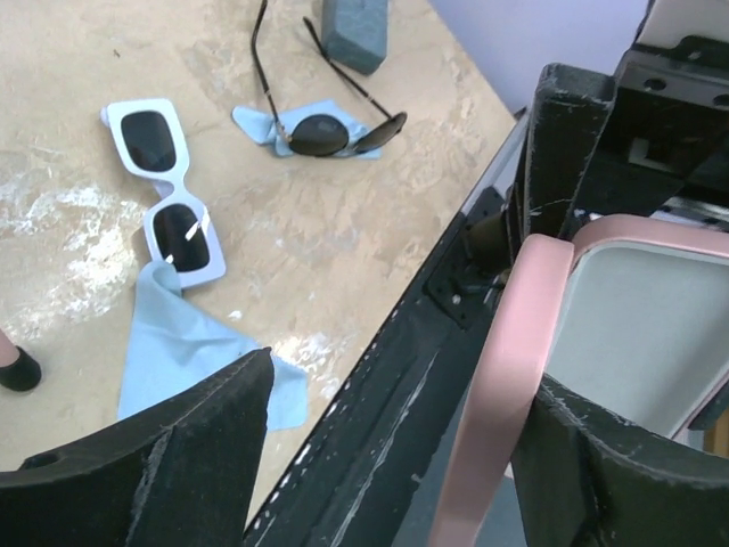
the surface at (58, 440) compared to the surface at (70, 79), nearer: The surface at (58, 440)
the surface at (148, 307) camera distance: 349 mm
nearer of the surface at (272, 416) and the surface at (481, 160): The surface at (272, 416)
the surface at (60, 214) camera depth: 348 mm
the surface at (169, 83) depth (from camera): 420 mm
